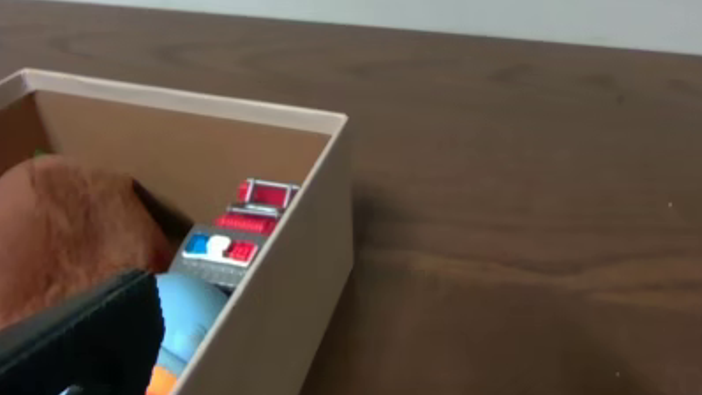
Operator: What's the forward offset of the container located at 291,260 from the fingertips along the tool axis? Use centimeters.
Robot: 10.4 centimetres
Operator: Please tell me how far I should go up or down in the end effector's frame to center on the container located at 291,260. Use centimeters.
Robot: 7.1 centimetres down
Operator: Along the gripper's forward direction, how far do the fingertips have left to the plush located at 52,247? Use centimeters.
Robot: 11.2 centimetres
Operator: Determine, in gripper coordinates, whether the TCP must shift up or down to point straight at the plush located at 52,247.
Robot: down
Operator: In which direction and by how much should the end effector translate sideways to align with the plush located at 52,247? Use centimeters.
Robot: 15.1 centimetres left
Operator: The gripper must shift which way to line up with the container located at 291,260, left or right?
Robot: left
